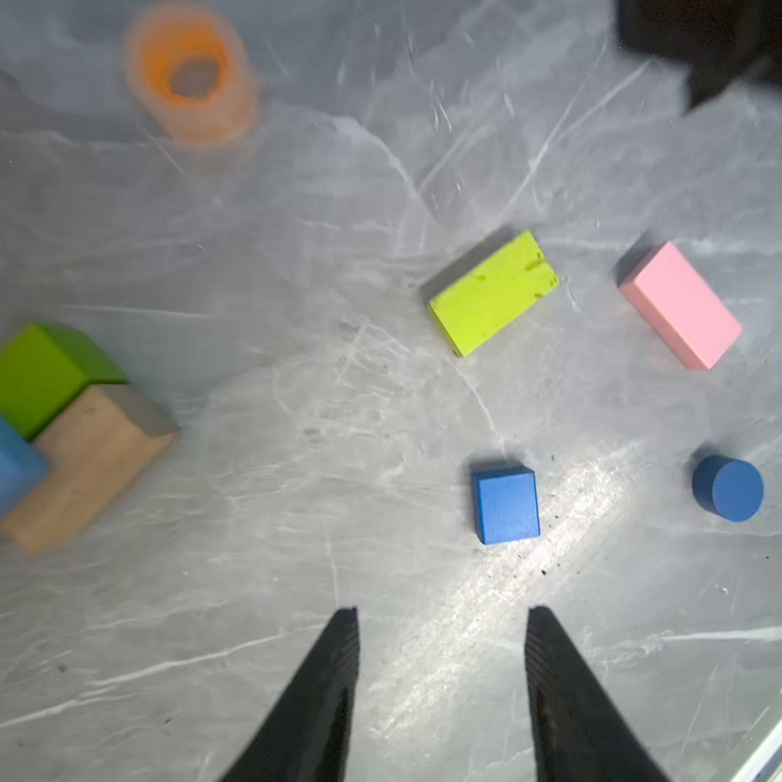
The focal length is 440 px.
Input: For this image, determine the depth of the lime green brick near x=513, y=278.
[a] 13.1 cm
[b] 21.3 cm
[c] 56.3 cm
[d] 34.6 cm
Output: b
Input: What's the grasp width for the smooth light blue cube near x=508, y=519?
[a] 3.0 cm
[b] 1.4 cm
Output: a
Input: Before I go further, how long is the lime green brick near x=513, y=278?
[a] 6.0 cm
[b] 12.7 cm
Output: a
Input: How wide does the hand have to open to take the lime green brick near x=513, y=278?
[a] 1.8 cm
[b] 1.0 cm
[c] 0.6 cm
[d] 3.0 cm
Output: d
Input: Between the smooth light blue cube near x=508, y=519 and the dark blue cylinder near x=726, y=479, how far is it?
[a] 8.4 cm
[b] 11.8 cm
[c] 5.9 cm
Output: b
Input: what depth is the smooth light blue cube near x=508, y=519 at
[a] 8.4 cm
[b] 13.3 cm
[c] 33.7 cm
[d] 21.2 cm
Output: d
